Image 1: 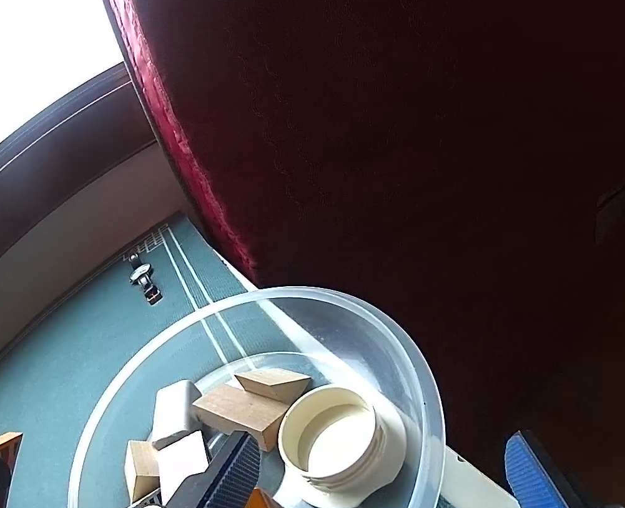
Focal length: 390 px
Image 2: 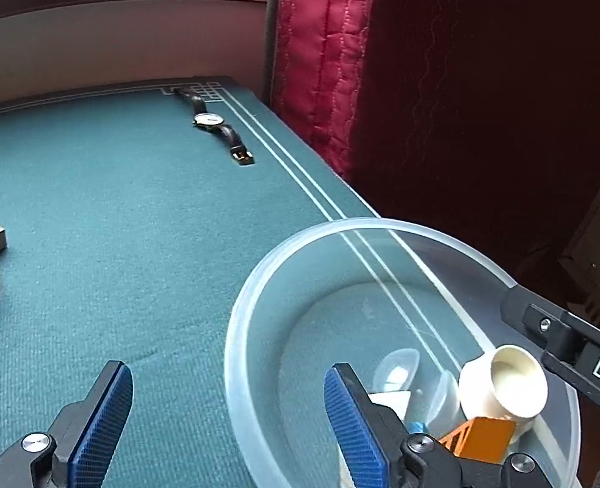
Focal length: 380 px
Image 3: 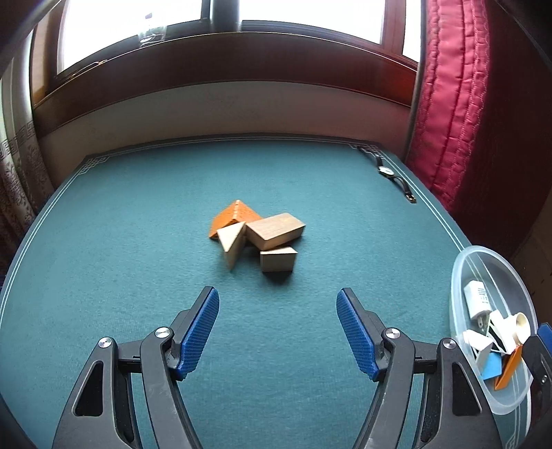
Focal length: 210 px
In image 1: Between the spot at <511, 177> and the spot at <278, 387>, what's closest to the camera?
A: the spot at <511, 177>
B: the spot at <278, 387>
B

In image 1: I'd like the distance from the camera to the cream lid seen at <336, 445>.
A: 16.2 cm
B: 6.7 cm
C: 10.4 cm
A

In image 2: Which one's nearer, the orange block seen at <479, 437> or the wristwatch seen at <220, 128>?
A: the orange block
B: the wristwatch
A

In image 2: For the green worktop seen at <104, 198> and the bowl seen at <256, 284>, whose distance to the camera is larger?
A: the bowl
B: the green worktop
B

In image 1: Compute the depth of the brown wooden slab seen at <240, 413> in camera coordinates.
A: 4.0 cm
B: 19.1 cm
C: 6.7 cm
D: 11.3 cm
B

